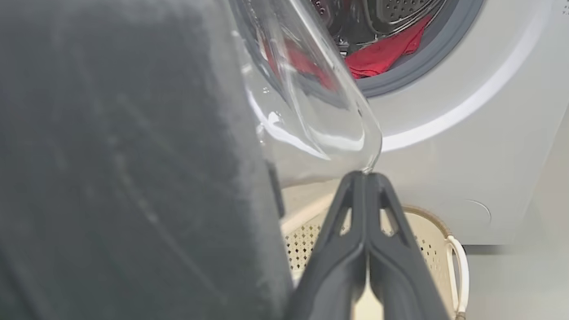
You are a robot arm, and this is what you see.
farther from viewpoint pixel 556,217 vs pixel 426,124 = Pixel 556,217.
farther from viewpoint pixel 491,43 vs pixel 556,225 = Pixel 556,225.
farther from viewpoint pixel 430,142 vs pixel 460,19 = Pixel 430,142.
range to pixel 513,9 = 39 cm.
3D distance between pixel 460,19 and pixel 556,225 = 48 cm.
